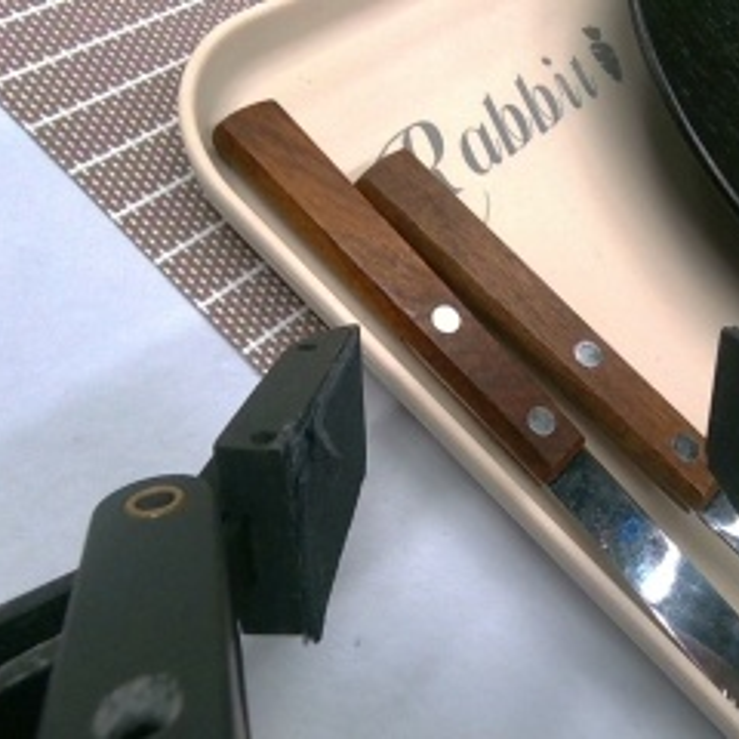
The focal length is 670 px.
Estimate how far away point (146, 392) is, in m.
0.125
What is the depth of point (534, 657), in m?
0.130
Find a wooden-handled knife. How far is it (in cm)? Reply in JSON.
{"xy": [386, 284], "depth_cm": 13.3}
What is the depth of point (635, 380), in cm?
13.7
